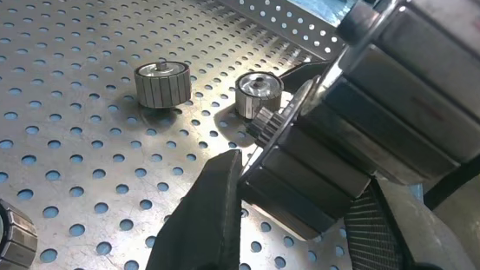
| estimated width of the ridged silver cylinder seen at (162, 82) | 0.033m |
